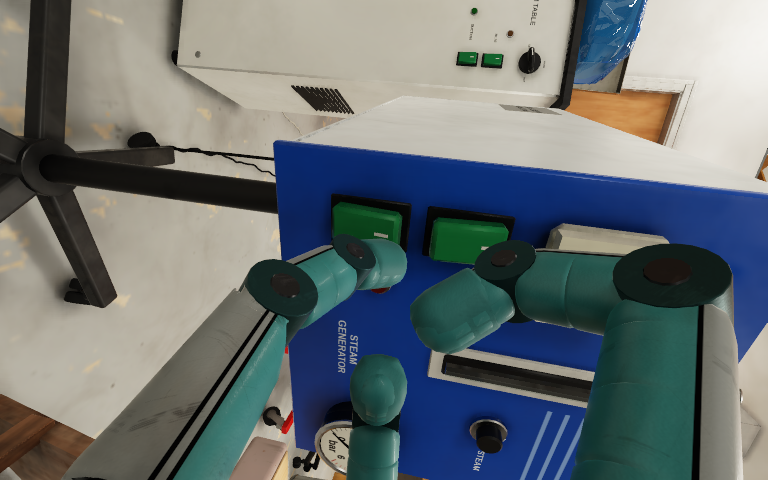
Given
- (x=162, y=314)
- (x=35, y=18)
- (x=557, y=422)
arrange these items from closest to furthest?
(x=557, y=422) < (x=35, y=18) < (x=162, y=314)

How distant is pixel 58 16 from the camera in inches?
19.56

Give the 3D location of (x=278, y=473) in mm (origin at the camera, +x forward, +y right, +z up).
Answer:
(477, -144, -320)

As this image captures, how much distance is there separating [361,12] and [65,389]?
97.8cm

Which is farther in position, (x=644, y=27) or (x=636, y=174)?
(x=644, y=27)

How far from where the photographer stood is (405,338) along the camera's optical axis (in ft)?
0.694

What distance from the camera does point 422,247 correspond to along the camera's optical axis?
0.601ft

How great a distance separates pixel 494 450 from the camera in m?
0.220

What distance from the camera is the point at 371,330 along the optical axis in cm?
21.4

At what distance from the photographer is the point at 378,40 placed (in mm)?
740

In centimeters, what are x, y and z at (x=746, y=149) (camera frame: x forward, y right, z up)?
(212.5, 221.1, 55.2)

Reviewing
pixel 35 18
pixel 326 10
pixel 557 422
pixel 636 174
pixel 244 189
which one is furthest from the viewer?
pixel 326 10

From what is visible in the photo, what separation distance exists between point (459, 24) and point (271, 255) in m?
1.128

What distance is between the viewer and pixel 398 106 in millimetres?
397

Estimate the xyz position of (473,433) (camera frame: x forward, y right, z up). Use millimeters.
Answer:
(230, 59, -128)

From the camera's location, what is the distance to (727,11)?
1951 millimetres

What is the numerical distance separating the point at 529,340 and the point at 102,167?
54.8 centimetres

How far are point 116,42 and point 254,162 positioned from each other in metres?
0.578

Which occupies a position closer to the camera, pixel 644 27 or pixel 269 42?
pixel 269 42

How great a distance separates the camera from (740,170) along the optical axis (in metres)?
2.163

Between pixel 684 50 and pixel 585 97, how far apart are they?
1.763 feet

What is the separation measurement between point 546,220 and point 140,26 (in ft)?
3.073

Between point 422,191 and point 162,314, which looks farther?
point 162,314
